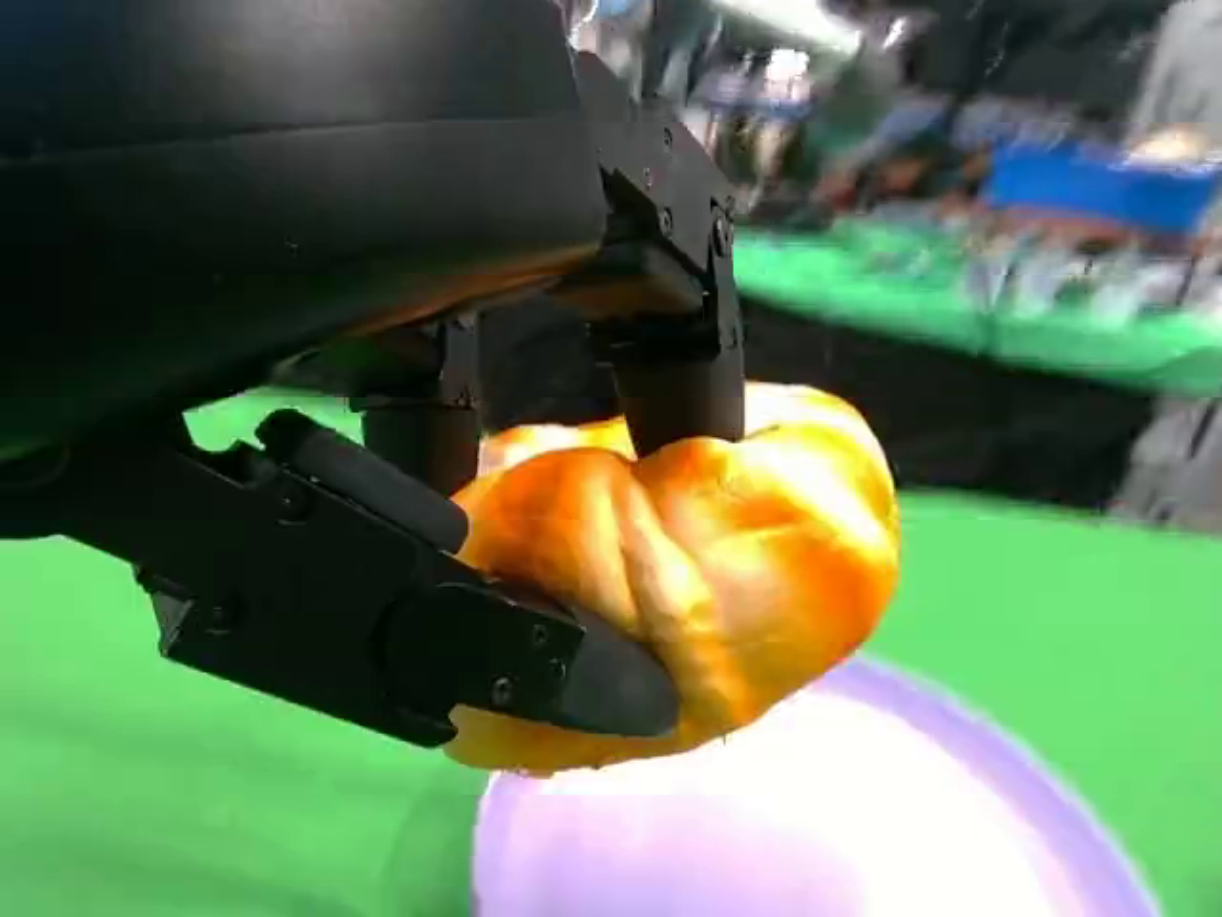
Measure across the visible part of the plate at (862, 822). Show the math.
True size ≈ 20.3 cm
Edge pixels: (487, 787), (1062, 787)
Size in the image = 1062 − 487 = 575 px
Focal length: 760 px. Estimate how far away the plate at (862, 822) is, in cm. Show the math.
Depth = focal length × true size / size in the image = 760 × 20.3 / 575 = 26.8 cm
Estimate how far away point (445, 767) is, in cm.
26.9
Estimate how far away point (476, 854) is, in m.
0.227
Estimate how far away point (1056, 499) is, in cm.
83.8
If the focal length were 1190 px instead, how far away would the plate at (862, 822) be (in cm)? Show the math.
Depth = focal length × true size / size in the image = 1190 × 20.3 / 575 = 42.0 cm
